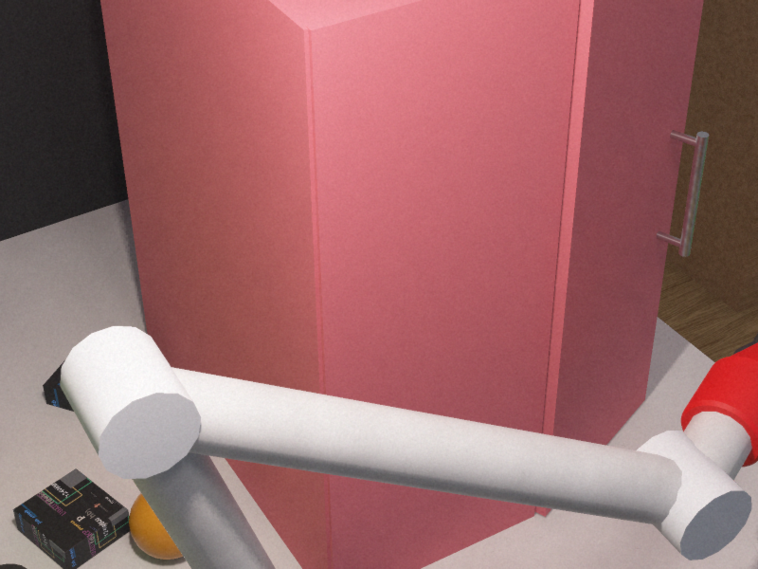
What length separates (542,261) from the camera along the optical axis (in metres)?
1.200

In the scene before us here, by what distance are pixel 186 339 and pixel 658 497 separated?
587 mm

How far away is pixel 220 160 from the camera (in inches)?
46.60

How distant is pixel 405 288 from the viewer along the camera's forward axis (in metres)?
1.130

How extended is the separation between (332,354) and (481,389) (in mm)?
184

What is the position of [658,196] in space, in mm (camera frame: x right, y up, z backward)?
(266, 84, -1331)

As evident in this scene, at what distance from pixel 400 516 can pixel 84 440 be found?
0.397 m

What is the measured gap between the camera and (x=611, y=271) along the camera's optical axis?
130.1 centimetres

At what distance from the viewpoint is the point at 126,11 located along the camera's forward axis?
128.1 cm

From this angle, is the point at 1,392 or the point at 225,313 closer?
the point at 225,313

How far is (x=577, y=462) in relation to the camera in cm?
102.8

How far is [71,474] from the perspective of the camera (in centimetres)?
141.2

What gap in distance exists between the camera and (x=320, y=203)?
103.4 centimetres

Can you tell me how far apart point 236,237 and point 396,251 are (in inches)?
6.93

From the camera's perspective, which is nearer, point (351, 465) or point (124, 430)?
point (124, 430)

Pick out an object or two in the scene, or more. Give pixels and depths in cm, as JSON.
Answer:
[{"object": "box", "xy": [72, 520], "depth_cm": 136.2}]

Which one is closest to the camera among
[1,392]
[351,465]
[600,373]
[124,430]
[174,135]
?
[124,430]

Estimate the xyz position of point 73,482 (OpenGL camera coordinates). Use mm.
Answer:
(-308, -199, -1403)
